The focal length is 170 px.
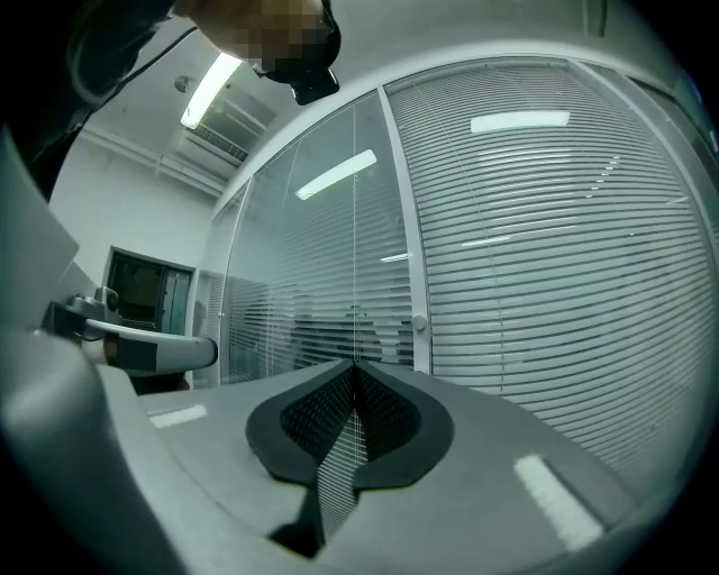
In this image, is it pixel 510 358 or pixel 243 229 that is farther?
pixel 243 229

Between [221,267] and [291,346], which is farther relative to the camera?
[221,267]

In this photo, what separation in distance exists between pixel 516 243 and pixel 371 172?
18.29 inches

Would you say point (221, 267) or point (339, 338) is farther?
point (221, 267)

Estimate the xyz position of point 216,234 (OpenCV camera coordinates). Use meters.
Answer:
(-1.431, -0.491, 1.348)

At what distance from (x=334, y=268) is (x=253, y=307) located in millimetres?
483

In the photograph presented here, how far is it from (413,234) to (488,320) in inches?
9.49

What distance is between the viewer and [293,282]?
1.928ft

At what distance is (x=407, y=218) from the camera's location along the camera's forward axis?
38.4cm

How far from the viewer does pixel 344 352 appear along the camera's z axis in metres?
0.438

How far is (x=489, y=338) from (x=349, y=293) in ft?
1.133

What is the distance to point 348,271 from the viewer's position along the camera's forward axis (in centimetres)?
47.8

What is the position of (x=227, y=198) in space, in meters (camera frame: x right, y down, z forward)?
(-1.446, -0.929, 1.447)

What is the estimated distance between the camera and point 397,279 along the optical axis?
15.87 inches

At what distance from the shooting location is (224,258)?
1019mm

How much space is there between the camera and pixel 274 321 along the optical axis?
1.982ft

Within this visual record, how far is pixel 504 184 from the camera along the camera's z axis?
29.2 cm
